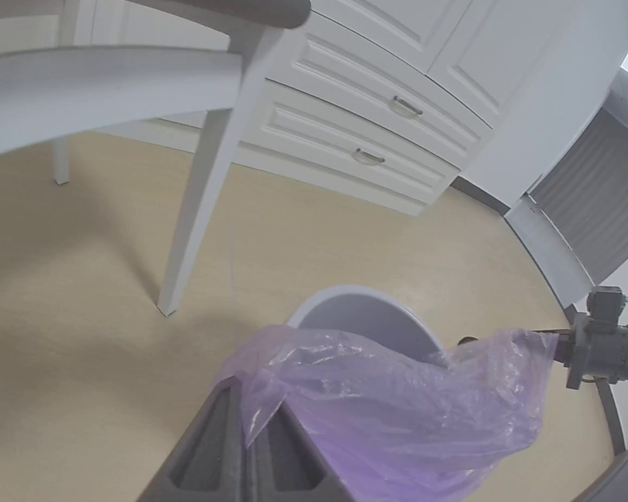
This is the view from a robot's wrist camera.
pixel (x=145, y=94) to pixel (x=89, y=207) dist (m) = 0.464
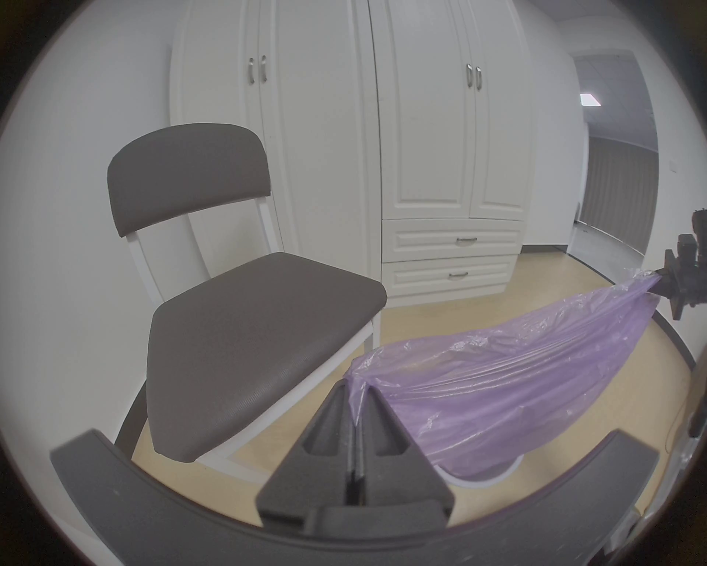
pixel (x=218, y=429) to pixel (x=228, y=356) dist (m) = 0.091
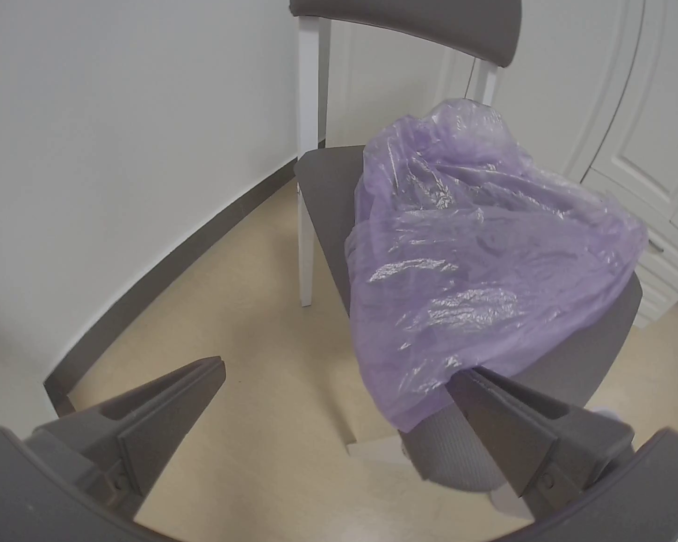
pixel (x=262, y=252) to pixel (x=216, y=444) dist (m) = 0.540
